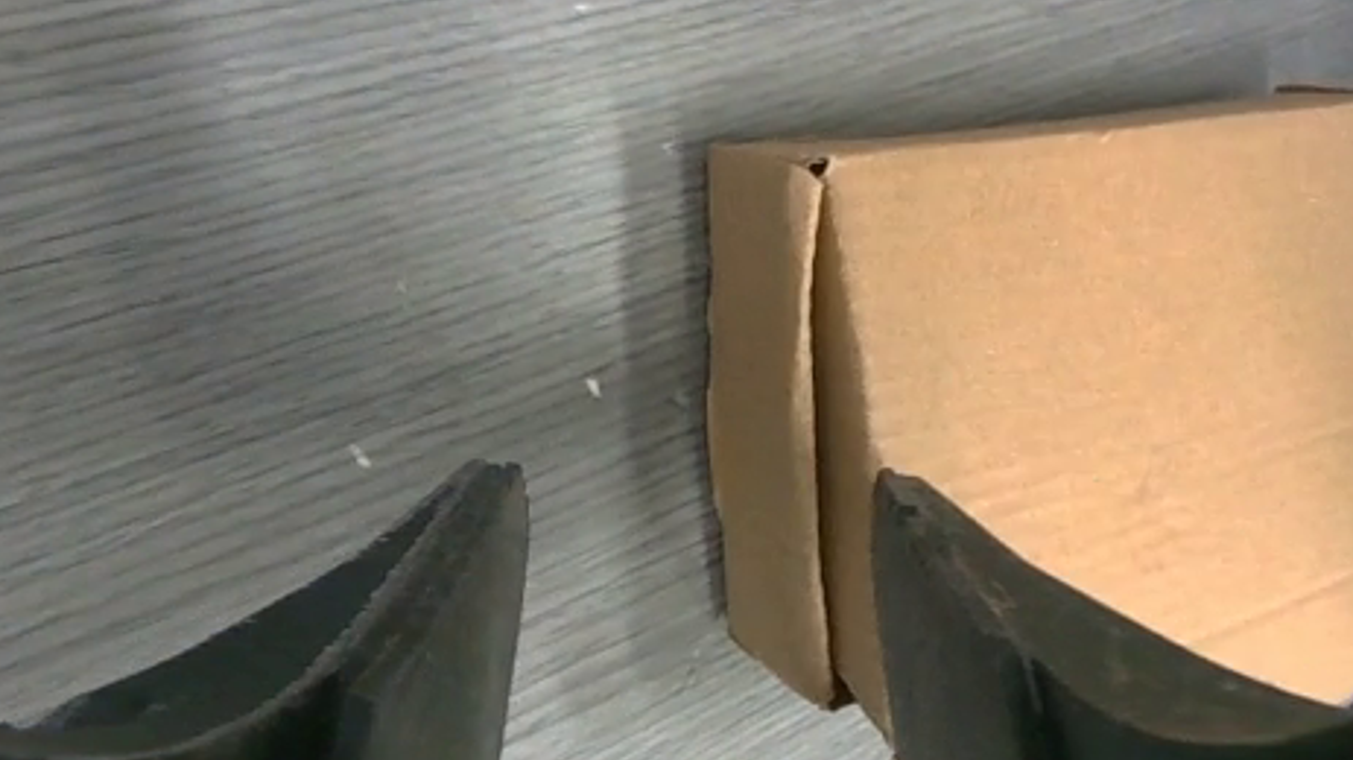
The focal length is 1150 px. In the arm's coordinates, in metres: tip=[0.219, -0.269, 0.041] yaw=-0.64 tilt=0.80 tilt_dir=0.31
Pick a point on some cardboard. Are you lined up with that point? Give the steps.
Cardboard: pixel (1123, 328)
Spot straight below the gripper: (603, 430)
Error right in the picture ≈ 0.069 m
Error up in the picture ≈ 0.015 m
Picture right, in the arm's axes = (cos(yaw), sin(yaw)) = (cos(-0.64), sin(-0.64)) = (0.802, -0.597)
Picture up, in the arm's axes = (-sin(yaw), cos(yaw)) = (0.597, 0.802)
Move = error right · picture right + error up · picture up = 0.069 · (0.802, -0.597) + 0.015 · (0.597, 0.802) = (0.064, -0.029) m
Target = tip + move = (0.219, -0.269) + (0.064, -0.029) = (0.283, -0.298) m
Length of the move = √(0.064² + (-0.029)²) = 0.070 m
Lined up (within 0.02 m)? 0.070 ≥ 0.02, so no
